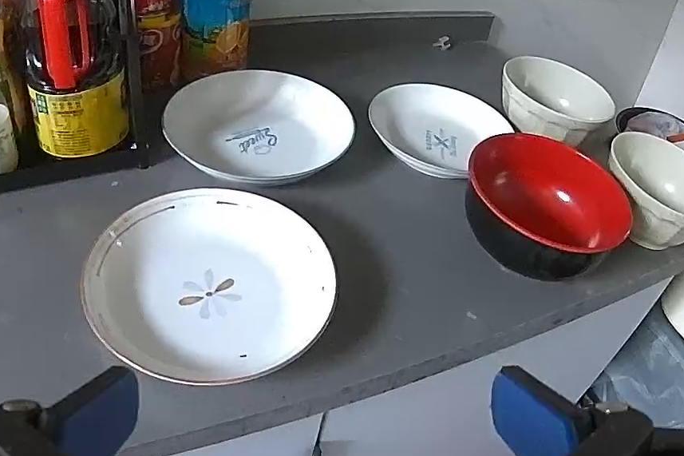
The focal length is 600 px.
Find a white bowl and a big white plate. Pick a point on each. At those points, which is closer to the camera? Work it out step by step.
White bowl: pixel (640, 162), depth ≈ 65.4 cm
Big white plate: pixel (201, 284), depth ≈ 50.1 cm
Compare the depths: 50.1 < 65.4
Closer to the camera: big white plate
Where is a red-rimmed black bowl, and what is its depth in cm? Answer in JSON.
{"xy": [547, 212], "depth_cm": 59.4}
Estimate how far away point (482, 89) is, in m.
0.815
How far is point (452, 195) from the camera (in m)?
0.633
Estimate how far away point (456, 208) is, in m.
0.619
